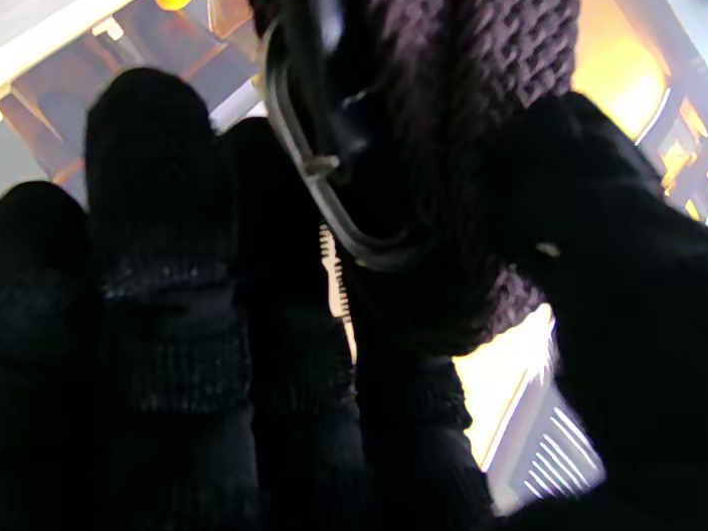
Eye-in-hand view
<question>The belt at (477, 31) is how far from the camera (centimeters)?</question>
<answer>Approximately 8.7 cm.</answer>
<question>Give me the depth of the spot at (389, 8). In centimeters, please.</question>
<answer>Approximately 8.3 cm.</answer>
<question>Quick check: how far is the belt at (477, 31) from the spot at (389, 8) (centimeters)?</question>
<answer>Approximately 1.4 cm.</answer>
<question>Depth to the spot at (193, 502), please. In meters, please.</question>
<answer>Approximately 0.070 m.</answer>
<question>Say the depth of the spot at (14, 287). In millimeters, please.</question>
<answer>Approximately 73 mm.</answer>
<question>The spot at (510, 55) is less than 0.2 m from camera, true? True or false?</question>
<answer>True.</answer>
